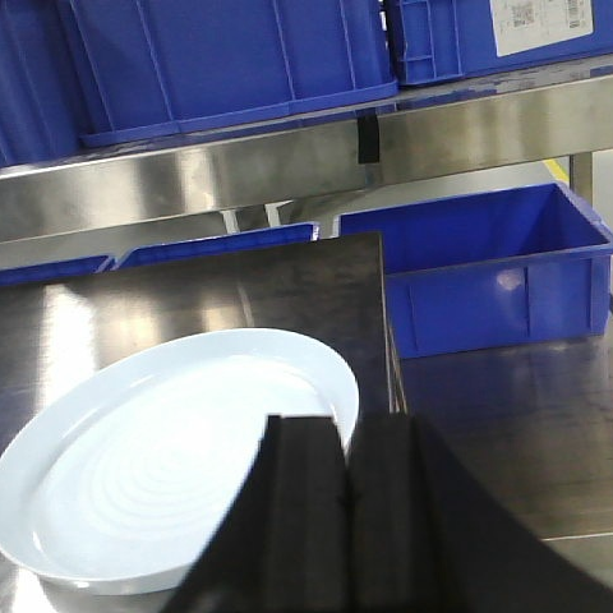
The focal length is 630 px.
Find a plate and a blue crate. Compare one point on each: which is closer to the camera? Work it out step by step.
Plate: pixel (113, 488), depth ≈ 32.4 cm
Blue crate: pixel (507, 267), depth ≈ 104.6 cm
Comparison: 32.4 < 104.6
Closer to the camera: plate
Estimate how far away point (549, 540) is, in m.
0.725
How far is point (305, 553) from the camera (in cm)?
7.9
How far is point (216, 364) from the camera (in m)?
0.403
